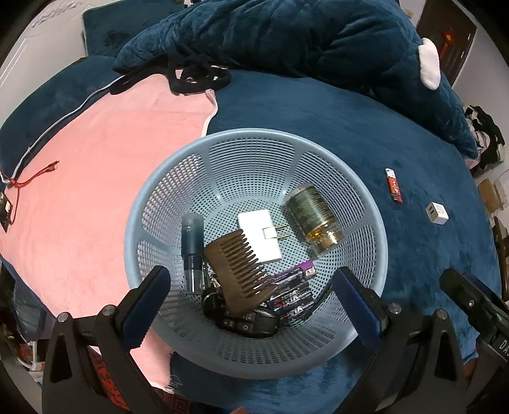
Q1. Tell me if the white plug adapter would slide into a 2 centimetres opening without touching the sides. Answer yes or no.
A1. no

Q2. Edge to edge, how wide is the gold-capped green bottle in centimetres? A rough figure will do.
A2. 4

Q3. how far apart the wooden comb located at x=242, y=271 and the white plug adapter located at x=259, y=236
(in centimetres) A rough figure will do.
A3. 5

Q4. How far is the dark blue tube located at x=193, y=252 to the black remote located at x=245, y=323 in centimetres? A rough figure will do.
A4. 9

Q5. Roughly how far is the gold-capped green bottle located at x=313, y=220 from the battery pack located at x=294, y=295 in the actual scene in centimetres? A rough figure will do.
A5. 8

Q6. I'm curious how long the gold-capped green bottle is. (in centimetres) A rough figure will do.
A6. 8

